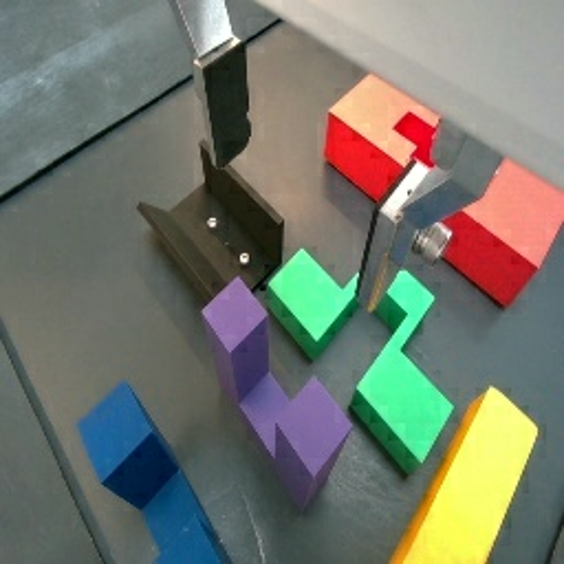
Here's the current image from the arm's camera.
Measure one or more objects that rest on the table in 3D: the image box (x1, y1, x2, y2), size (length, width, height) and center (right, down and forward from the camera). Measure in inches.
- blue block: [79, 381, 178, 509]; [1.3, 1.3, 4.0]; [-3.5, 3.5, 8.7] in
- purple block: [275, 377, 352, 509]; [1.3, 1.3, 3.9]; [0.6, 3.4, 8.9] in
- purple block: [203, 278, 269, 403]; [1.3, 1.3, 3.9]; [-1.2, 1.8, 10.0] in
- green block: [350, 271, 454, 474]; [4.5, 2.7, 1.2]; [4.1, 2.2, 11.5] in
- green block: [267, 249, 357, 359]; [2.5, 2.4, 1.2]; [1.1, 0.6, 12.5] in

